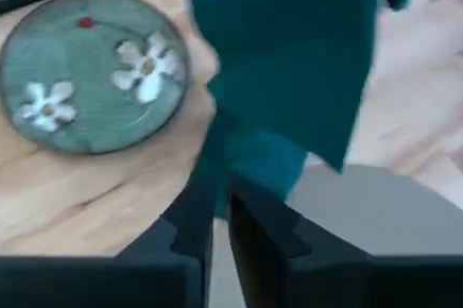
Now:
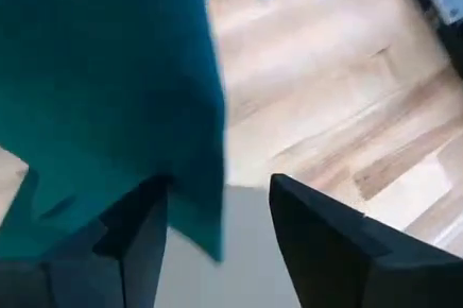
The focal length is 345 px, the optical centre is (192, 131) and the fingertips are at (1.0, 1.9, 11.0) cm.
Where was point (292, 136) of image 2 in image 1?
[391, 124]
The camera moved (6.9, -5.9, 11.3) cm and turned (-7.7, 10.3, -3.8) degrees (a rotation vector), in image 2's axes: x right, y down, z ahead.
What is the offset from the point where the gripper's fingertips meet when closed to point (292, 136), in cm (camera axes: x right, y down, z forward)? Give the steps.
Match in image 1: (391, 124)
Lens distortion: small
Corrected for the turn = (391, 124) rotated by (7.7, -10.3, 3.8) degrees = (318, 90)
Disparity in y = 90 - 136 = -46 px
Pixels from centre = 90 - 131 = -41 px
Depth = (focal length * move down - pixels from centre * move ahead) / disparity = (345 * (-5.9) - (-41) * 11.3) / (-46) = (-2035.5 - (-463.3)) / (-46) = -1572.2 / (-46) = 34.2 cm
Right of the camera = (x - centre x) * depth / focal length = (292 - 192) * 34.2 / 345 = 9.9 cm
Down from the camera = (y - centre y) * depth / focal length = (136 - 131) * 34.2 / 345 = 0.5 cm
Offset = (right, down, depth) - fingertips = (9.9, 0.5, 34.2) - (1.0, 1.9, 11.0) = (8.9, -1.4, 23.2) cm
Is that point where the fingertips would close? no
